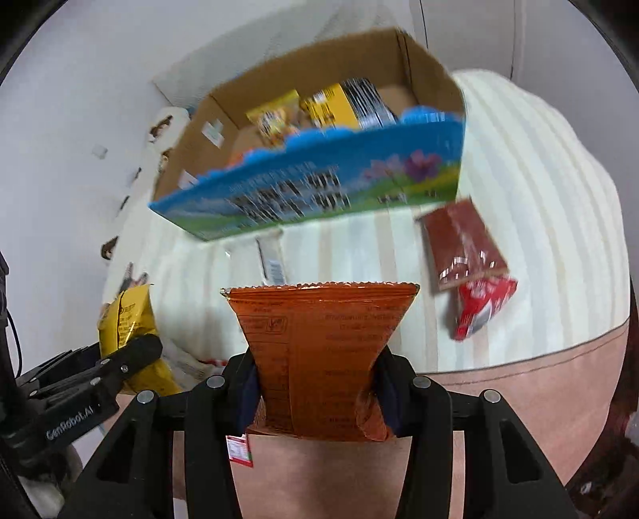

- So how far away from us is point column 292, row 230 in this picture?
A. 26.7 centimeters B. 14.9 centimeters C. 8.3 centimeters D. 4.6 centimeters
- A.
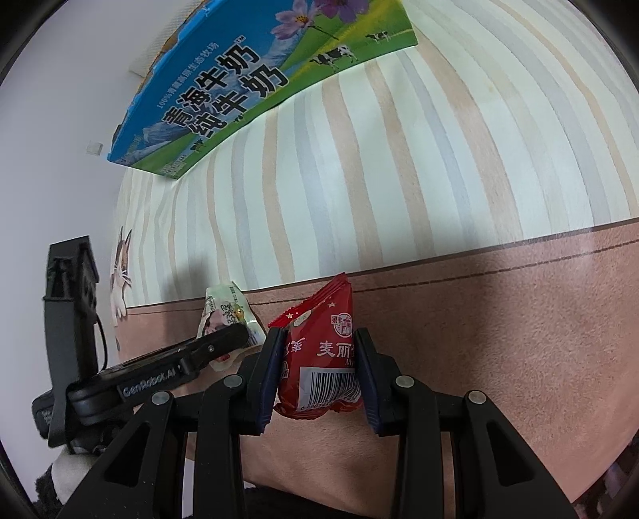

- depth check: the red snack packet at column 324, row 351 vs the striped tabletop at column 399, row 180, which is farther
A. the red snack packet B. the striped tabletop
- B.
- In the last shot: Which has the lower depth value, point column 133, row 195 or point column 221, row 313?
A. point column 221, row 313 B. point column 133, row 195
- A.
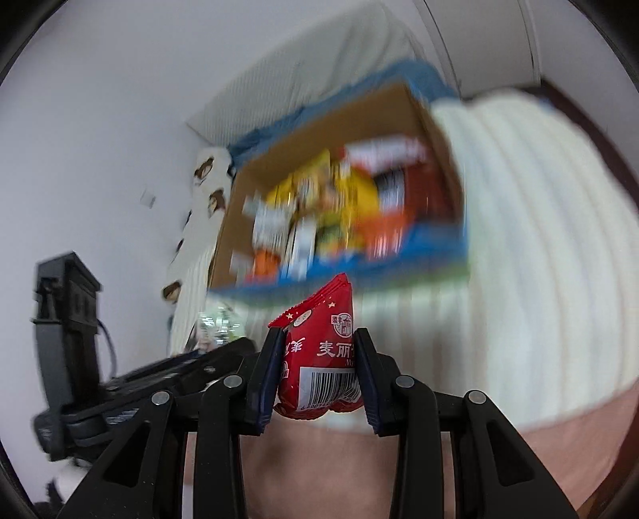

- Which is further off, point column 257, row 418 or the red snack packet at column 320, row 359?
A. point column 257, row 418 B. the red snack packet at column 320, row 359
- B.
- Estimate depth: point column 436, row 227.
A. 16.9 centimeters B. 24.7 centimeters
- B.
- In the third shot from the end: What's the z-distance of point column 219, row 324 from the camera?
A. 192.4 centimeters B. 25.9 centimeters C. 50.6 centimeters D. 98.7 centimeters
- B.
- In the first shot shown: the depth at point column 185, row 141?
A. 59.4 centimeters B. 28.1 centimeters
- B.
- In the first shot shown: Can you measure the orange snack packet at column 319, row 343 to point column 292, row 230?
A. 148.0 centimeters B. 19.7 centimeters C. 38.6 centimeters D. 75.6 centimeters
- B.
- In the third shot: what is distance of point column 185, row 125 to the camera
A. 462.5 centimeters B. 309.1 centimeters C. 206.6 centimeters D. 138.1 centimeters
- D.
